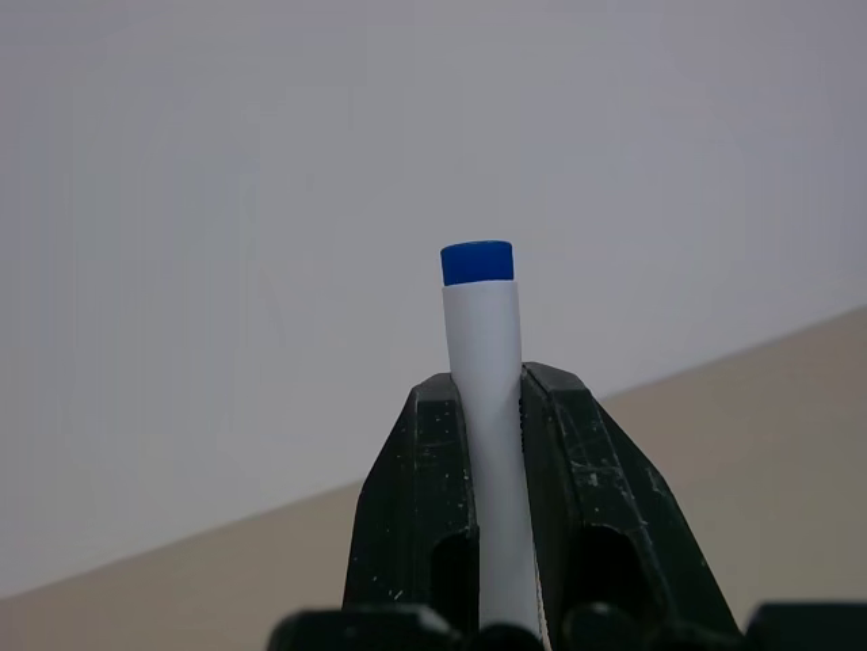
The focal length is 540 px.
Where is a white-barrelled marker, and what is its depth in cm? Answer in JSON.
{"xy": [480, 292], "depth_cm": 9.0}
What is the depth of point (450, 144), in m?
0.51
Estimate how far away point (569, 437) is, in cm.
7.1
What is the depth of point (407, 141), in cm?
50.2
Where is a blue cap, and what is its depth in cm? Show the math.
Position in the image: (470, 261)
Edges: (441, 265), (513, 259)
Size in pixels = √((513 − 441)² + (265 − 259)²) = 72 px
Real size ≈ 1.3 cm
Depth = focal length × real size / size in pixels = 540 × 1.3 / 72 = 9.8 cm
